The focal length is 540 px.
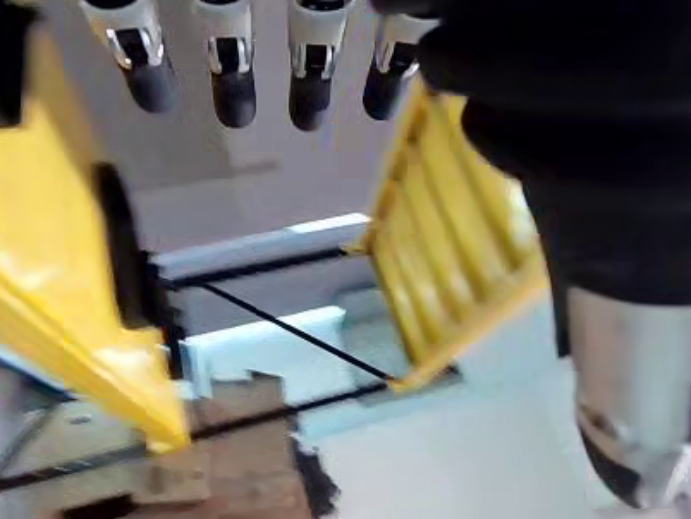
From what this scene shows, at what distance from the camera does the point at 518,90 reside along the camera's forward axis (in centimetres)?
6.7

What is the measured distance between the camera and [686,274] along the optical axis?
106 millimetres

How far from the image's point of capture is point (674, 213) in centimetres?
7.7

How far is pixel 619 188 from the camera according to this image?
7.5cm

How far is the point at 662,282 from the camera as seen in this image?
0.111m

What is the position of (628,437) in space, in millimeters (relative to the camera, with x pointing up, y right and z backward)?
(-66, 104, -215)

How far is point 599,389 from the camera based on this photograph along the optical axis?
20.2 cm

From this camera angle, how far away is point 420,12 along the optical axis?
0.229ft

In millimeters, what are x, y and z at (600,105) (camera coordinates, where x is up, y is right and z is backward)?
(18, 29, -64)

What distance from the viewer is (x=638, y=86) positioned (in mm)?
61

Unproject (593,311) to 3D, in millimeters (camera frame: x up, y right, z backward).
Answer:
(-16, 74, -172)

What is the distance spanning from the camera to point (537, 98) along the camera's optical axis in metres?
0.067
